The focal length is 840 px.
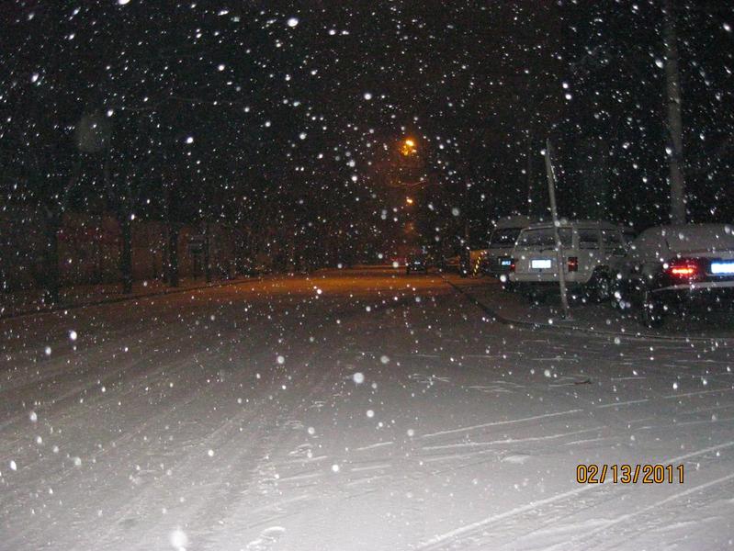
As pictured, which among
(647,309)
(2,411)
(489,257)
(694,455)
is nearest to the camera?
(694,455)

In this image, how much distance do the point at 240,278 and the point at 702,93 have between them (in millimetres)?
40716

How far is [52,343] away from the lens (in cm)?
1593

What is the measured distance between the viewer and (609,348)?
1330cm

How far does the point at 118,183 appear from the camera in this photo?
36.2m

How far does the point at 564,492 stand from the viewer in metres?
5.61

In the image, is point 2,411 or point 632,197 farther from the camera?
point 632,197

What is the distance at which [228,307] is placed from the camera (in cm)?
2631

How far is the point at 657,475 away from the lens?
5977 millimetres

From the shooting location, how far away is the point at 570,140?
88.8ft

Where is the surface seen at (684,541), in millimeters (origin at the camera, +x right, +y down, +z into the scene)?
(1780, 1489, 4695)

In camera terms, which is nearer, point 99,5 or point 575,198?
point 99,5

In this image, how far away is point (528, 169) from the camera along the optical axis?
2806cm

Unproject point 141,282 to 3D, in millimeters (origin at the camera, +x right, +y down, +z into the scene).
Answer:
(-13398, 410, 49906)

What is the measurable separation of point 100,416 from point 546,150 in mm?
11257

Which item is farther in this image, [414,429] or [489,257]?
[489,257]

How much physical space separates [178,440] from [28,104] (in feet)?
68.0

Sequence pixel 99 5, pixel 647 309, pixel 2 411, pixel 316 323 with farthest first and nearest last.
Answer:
pixel 99 5 > pixel 316 323 > pixel 647 309 > pixel 2 411

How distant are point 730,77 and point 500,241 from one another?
13.6 metres

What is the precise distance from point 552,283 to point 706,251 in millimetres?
6932

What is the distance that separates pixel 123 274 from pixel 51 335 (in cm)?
1797

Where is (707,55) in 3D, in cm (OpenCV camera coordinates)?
(723, -467, 1778)

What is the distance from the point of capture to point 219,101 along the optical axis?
1203 inches
